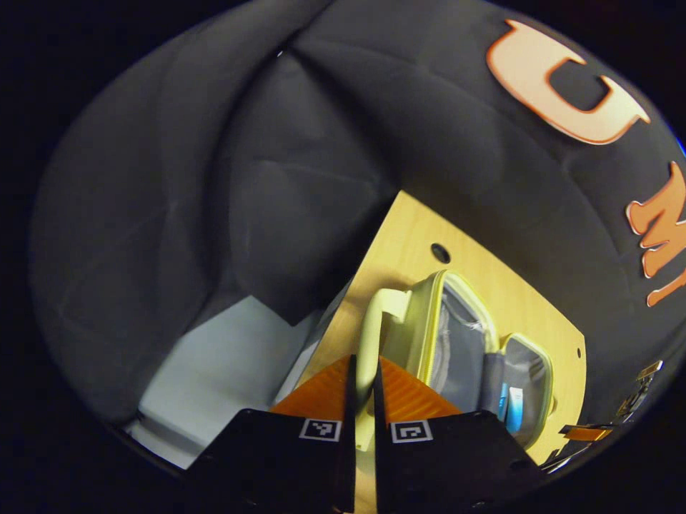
**Question:** Find the real distance, not the image one, between the surface at [434, 187] and the surface at [276, 126]. A rough figure will do.
**Answer:** ~15 in

**Question:** Estimate how far from the lens the surface at [453, 349] is. A rough figure will do.
**Answer:** ~11 in

**Question:** If I drew a straight line from the surface at [238, 295] to the surface at [517, 235], how long would it be? A rough figure will do.
**Answer:** ~40 in

**Question:** Note to self: check how much farther the surface at [517, 235] is from the camera than the surface at [370, 364]. A rough figure will do.
**Answer:** ~12 in

